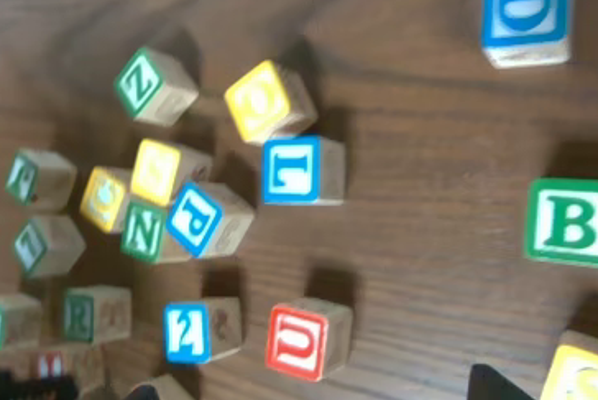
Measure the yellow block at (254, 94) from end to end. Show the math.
Real span ≈ 3.0 cm
Endpoints: (246, 76), (270, 129)
Span in the image = √((270 - 246)² + (129 - 76)²) = 58 px
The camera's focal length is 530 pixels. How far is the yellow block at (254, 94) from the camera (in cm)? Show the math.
Distance = focal length × real span / span in the image = 530 × 3.0 / 58 = 27.4 cm
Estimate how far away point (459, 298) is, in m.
0.242
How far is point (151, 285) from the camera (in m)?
0.335
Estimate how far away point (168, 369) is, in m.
0.328
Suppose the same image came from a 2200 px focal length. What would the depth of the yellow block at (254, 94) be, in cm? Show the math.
Distance = focal length × real span / span in the image = 2200 × 3.0 / 58 = 113.8 cm
